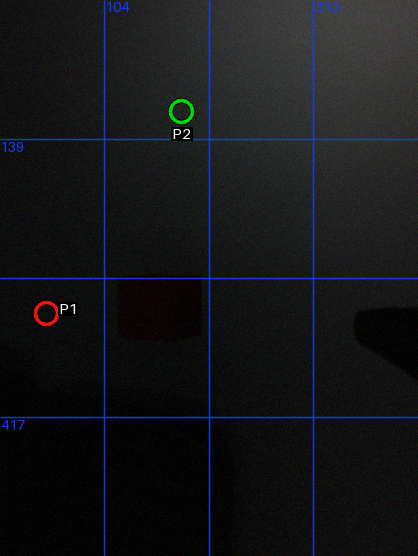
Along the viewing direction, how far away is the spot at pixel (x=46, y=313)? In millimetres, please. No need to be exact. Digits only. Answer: 576
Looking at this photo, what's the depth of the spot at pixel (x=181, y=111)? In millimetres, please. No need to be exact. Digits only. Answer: 494
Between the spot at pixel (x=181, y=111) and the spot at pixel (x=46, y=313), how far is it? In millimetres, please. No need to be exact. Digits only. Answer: 227
